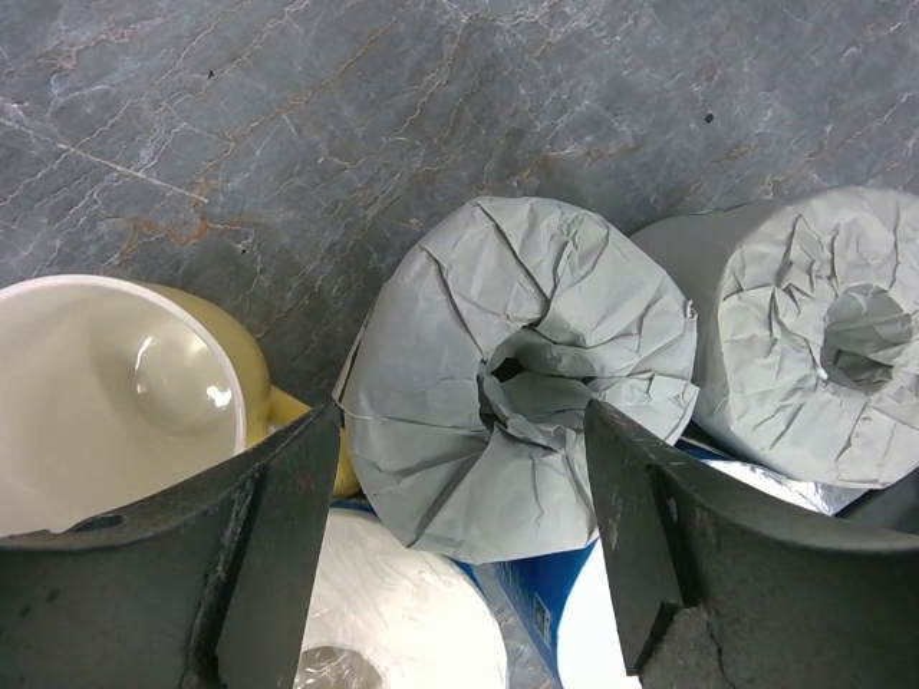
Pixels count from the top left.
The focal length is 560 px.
Forward gap along the gripper's pointing direction between gripper tips and the roll @ (801, 287)? (in centimetres) Answer in JSON. -> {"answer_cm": 4.3}
Operator question: is the roll @ (801, 287) to the gripper's left in this view? Answer in JSON. -> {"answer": false}
